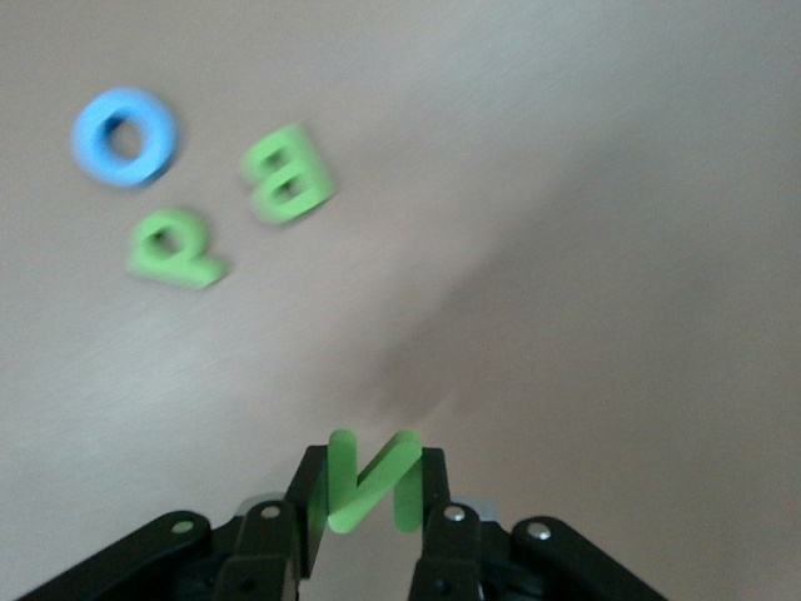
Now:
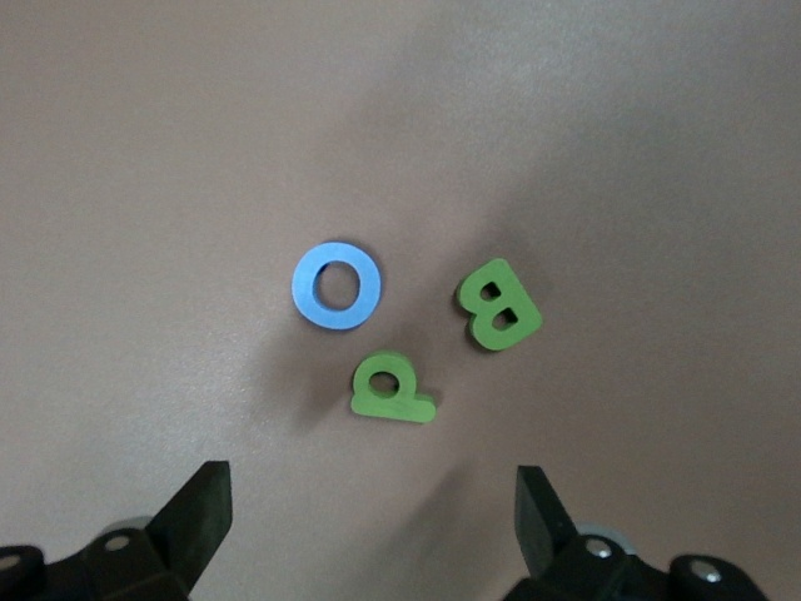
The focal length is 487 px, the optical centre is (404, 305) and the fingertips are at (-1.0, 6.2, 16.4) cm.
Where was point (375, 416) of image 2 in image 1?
[147, 277]
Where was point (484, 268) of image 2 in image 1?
[272, 136]
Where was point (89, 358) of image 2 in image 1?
out of view
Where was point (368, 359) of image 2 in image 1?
[147, 219]
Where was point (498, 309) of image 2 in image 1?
[282, 180]
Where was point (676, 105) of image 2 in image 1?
out of view
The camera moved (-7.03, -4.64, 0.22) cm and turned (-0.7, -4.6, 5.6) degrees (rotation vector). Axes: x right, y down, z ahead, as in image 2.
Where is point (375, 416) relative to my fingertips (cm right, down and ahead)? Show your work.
Match in image 1: (147, 277)
Lens distortion: small
Corrected for the turn = (147, 277) rotated by (0.7, 4.6, -5.6) degrees = (193, 295)
Shift in x = 193 - 375 = -182 px
Pixels from centre = 193 - 404 = -211 px
Depth = (focal length × move right - pixels from centre × move ahead) / shift = (487 × (-7.03) - (-211) × 0.22) / (-182) = (-3423.61 - (-46.42)) / (-182) = -3377.19 / (-182) = 18.6 cm
Right of the camera = (x - centre x) × depth / focal length = (375 - 404) × 18.6 / 487 = -1.1 cm
Down from the camera = (y - centre y) × depth / focal length = (416 - 305) × 18.6 / 487 = 4.2 cm
Offset = (right, down, depth) - fingertips = (-1.1, 4.2, 18.6) - (-1.0, 6.2, 16.4) = (-0.1, -2.0, 2.2) cm
Is that point where the fingertips would close? no
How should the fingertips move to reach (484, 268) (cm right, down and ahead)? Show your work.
Match in image 1: (272, 136)
Lens distortion: small
Corrected for the turn = (272, 136) rotated by (0.7, 4.6, -5.6) degrees = (297, 144)
Shift in x = 297 - 484 = -187 px
Pixels from centre = 297 - 404 = -107 px
Depth = (focal length × move right - pixels from centre × move ahead) / shift = (487 × (-7.03) - (-107) × 0.22) / (-187) = (-3423.61 - (-23.54)) / (-187) = -3400.07 / (-187) = 18.2 cm
Right of the camera = (x - centre x) × depth / focal length = (484 - 404) × 18.2 / 487 = 3.0 cm
Down from the camera = (y - centre y) × depth / focal length = (268 - 305) × 18.2 / 487 = -1.4 cm
Offset = (right, down, depth) - fingertips = (3.0, -1.4, 18.2) - (-1.0, 6.2, 16.4) = (4.0, -7.6, 1.8) cm
Is that point where the fingertips would close? no
